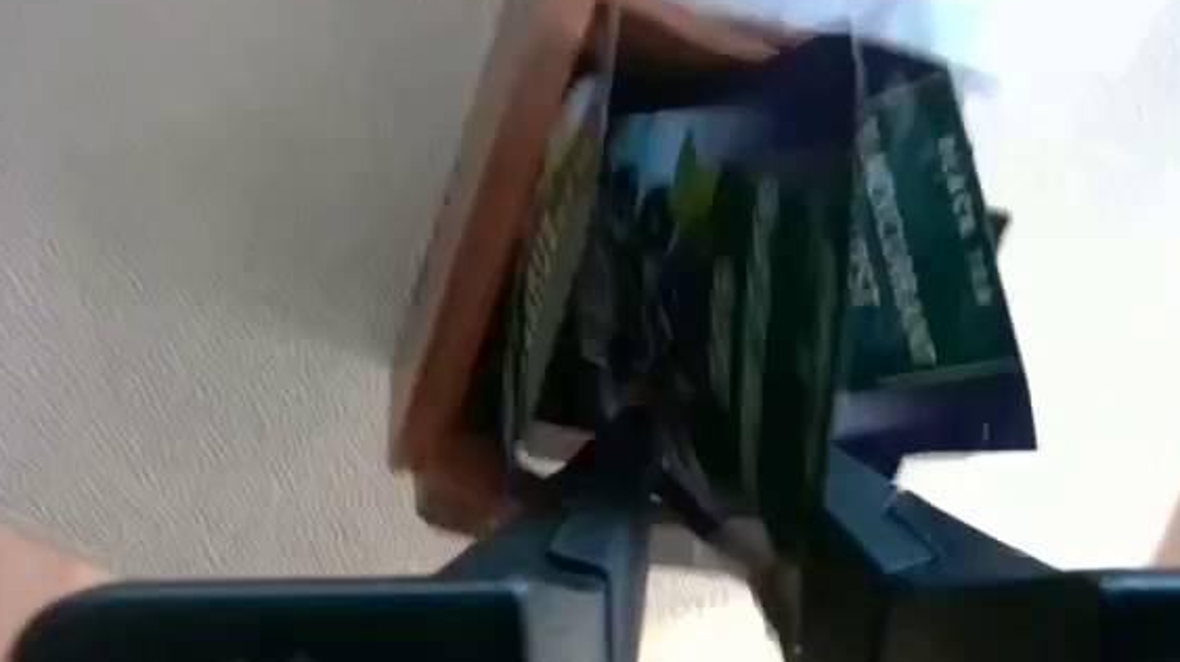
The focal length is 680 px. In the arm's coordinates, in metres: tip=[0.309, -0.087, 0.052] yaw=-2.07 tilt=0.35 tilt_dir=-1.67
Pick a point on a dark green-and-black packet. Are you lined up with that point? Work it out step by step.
Dark green-and-black packet: at (799, 281)
Going straight down, the gripper lands at: (603, 340)
Error right in the picture ~ -0.002 m
Error up in the picture ~ 0.029 m
Picture right, in the arm's axes = (cos(yaw), sin(yaw)) = (cos(-2.07), sin(-2.07)) = (-0.479, -0.878)
Picture up, in the arm's axes = (-sin(yaw), cos(yaw)) = (0.878, -0.479)
Move = error right * picture right + error up * picture up = -0.002 * (-0.479, -0.878) + 0.029 * (0.878, -0.479) = (0.026, -0.012) m
Goal = tip + move = (0.309, -0.087) + (0.026, -0.012) = (0.335, -0.099) m
Distance to move = sqrt(0.026**2 + (-0.012)**2) = 0.029 m
Lined up (within 0.02 m)? 0.029 >= 0.02, so no
